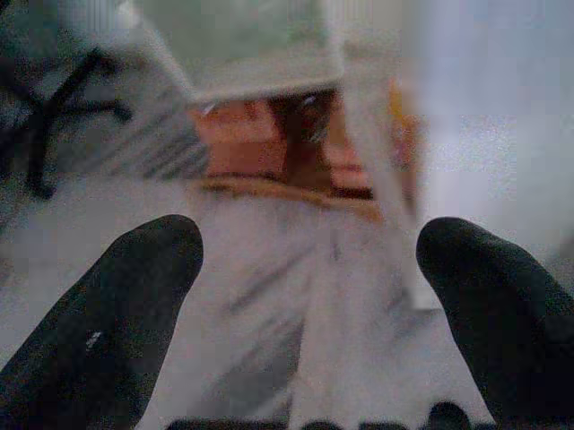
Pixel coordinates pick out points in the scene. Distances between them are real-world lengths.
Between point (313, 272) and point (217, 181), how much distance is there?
0.320 metres

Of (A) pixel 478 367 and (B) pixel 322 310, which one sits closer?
(A) pixel 478 367

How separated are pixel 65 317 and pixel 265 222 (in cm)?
80.3

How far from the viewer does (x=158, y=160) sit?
3.458ft

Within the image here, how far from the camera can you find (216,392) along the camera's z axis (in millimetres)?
723

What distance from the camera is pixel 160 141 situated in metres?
1.090

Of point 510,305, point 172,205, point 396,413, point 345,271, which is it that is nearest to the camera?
point 510,305

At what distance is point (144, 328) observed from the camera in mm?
72

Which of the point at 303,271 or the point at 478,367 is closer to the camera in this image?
the point at 478,367

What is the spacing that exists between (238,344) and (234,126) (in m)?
0.487

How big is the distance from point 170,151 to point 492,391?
1076mm

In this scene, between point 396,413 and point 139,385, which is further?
point 396,413

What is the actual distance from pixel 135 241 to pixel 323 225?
745 millimetres

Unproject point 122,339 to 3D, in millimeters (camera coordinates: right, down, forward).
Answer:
(-30, 22, 64)

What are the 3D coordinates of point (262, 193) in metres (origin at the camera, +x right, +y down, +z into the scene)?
(-0.065, -0.050, 0.884)

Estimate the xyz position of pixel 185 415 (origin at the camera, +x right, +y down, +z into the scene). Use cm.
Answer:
(-20.5, 39.6, 71.5)

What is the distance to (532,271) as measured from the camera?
69 millimetres

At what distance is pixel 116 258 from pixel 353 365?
0.677 m

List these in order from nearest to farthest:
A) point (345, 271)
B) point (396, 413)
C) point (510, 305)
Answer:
point (510, 305), point (396, 413), point (345, 271)

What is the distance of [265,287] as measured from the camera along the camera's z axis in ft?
2.604

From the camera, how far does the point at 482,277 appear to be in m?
0.076

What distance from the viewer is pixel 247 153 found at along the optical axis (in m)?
0.886

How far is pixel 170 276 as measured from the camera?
85mm
